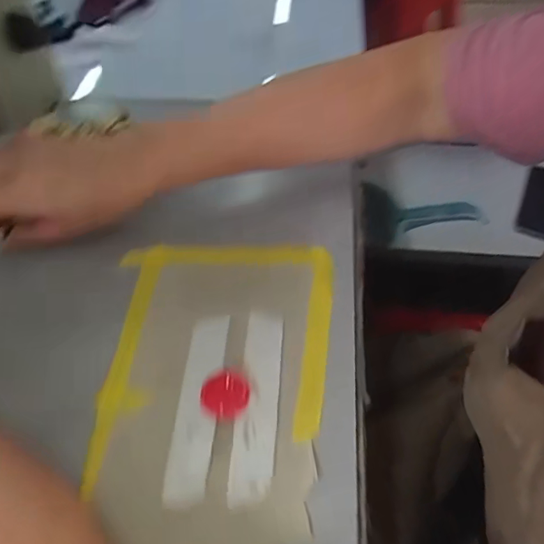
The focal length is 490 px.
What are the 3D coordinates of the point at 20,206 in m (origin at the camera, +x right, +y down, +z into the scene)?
(-0.167, -0.044, 0.327)

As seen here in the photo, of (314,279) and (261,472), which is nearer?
(261,472)

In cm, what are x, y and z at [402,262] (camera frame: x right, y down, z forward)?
(16.0, -1.1, 60.2)

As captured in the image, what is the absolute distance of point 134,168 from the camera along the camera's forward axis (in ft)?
1.074

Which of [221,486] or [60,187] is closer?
[221,486]

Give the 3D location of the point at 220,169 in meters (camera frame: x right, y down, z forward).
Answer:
(-0.037, -0.074, 0.354)

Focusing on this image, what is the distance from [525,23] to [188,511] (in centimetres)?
33.7

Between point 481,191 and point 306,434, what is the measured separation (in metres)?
0.550

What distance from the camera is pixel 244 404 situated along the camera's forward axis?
29.0 centimetres

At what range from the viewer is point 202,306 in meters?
0.331

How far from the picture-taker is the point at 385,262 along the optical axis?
59.9cm

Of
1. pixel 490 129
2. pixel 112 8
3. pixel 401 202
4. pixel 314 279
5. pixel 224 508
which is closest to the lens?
pixel 224 508

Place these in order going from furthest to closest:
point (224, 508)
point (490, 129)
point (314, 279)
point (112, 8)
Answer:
point (112, 8) → point (314, 279) → point (490, 129) → point (224, 508)

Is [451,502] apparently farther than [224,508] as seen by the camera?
Yes

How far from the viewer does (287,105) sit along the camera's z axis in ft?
1.096

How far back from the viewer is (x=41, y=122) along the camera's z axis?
1.403 feet

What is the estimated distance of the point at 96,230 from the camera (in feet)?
1.202

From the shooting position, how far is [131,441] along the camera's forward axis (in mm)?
279

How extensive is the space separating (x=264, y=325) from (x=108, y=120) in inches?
10.38

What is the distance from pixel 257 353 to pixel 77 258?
16.8 cm

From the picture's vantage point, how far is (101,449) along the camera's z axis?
10.72 inches

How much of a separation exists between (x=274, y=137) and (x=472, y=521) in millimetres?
305

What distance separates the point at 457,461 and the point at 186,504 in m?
0.236
